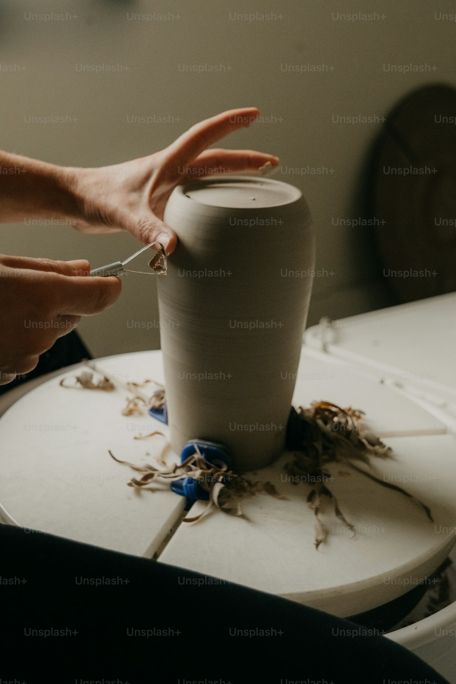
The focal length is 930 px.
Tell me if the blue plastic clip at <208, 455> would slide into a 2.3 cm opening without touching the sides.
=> nope
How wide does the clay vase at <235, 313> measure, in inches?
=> around 4.4 in
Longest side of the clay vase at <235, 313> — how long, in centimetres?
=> around 22.1 cm
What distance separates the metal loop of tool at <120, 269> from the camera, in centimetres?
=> around 70.1 cm
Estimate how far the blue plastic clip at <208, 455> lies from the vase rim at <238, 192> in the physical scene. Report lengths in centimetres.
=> around 20.7 cm
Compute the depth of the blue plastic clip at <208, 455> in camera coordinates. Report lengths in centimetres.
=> around 73.6 cm
